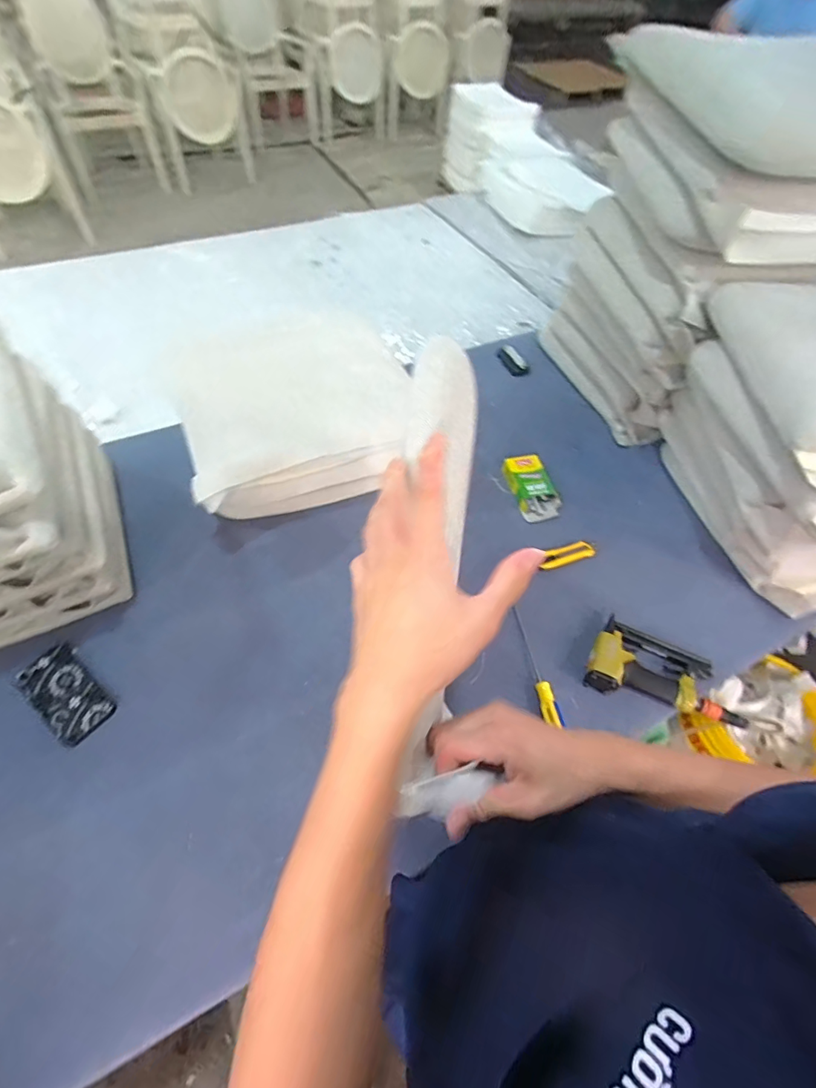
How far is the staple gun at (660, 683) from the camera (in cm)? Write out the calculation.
Edge pixels: (590, 651), (748, 723)
True span ~ 29.4 cm
Span in pixels = sqrt((748 - 590)**2 + (723 - 651)**2) = 174 px
Focal length ~ 470 px
Distance from the camera = focal length * true span / span in pixels = 470 * 29.4 / 174 = 79.4 cm
